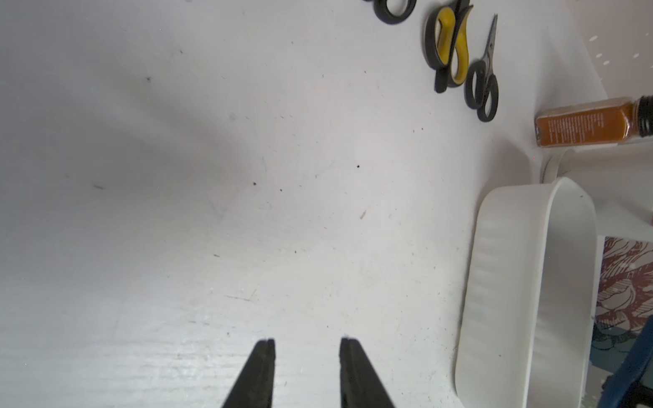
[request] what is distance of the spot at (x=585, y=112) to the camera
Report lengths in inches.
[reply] about 14.1 inches
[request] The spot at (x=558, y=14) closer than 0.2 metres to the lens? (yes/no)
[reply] no
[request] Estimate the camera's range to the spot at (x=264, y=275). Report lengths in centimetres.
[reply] about 17.3 centimetres
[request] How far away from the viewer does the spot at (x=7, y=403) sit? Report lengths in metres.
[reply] about 0.109 metres
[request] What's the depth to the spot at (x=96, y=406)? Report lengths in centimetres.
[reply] about 12.7 centimetres
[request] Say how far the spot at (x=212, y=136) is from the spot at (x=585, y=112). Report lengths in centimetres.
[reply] about 43.6 centimetres
